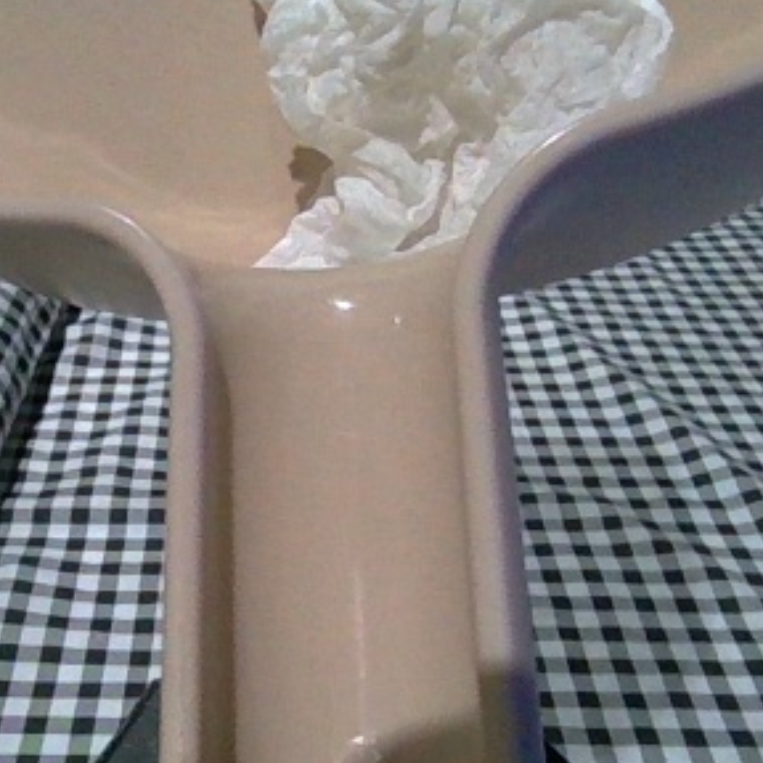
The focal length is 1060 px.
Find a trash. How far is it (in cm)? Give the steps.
Position in the image: (441, 59)
Edge pixels: (269, 74), (666, 48)
Apparent span = sqrt((666 - 269)**2 + (74 - 48)**2) = 398 px
Real span ~ 5.5 cm
Depth = focal length * real span / apparent span = 1060 * 5.5 / 398 = 14.6 cm
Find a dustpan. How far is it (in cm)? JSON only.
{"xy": [46, 59], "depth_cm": 19.0}
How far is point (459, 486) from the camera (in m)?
0.09
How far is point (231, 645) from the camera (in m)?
0.09
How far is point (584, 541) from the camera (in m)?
0.56
